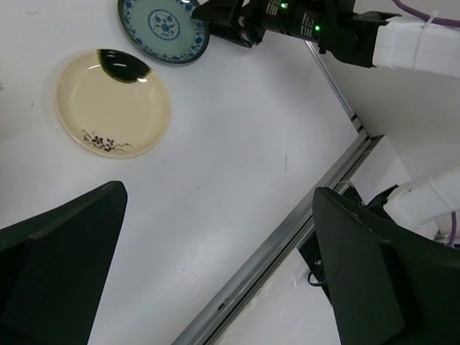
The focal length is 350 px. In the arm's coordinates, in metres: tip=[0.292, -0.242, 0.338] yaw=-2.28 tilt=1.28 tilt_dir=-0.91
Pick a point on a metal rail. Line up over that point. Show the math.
Metal rail: pixel (258, 265)
Spot straight below the gripper: (77, 240)
Gap right in the image ≈ 0.267 m
Gap up in the image ≈ -0.021 m
Image right, in the arm's axes = (cos(yaw), sin(yaw)) = (cos(-2.28), sin(-2.28)) = (-0.651, -0.759)
Image up, in the arm's axes = (-sin(yaw), cos(yaw)) = (0.759, -0.651)
Move = gap right × image right + gap up × image up = 0.267 × (-0.651, -0.759) + (-0.021) × (0.759, -0.651) = (-0.190, -0.189) m
Goal = tip + move = (0.292, -0.242) + (-0.190, -0.189) = (0.102, -0.431) m
Length of the move = √((-0.190)² + (-0.189)²) = 0.268 m
Lined up to begin with (within 0.02 m)? 0.268 ≥ 0.02, so no
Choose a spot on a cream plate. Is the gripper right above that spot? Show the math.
Cream plate: pixel (114, 101)
Spot straight below the gripper: (77, 240)
Gap right in the image ≈ 0.019 m
Gap up in the image ≈ 0.185 m
Image right, in the arm's axes = (cos(yaw), sin(yaw)) = (cos(-2.28), sin(-2.28)) = (-0.651, -0.759)
Image up, in the arm's axes = (-sin(yaw), cos(yaw)) = (0.759, -0.651)
Move = gap right × image right + gap up × image up = 0.019 × (-0.651, -0.759) + 0.185 × (0.759, -0.651) = (0.128, -0.135) m
Goal = tip + move = (0.292, -0.242) + (0.128, -0.135) = (0.420, -0.377) m
Length of the move = √(0.128² + (-0.135)²) = 0.186 m
Lined up (within 0.02 m)? 0.186 ≥ 0.02, so no
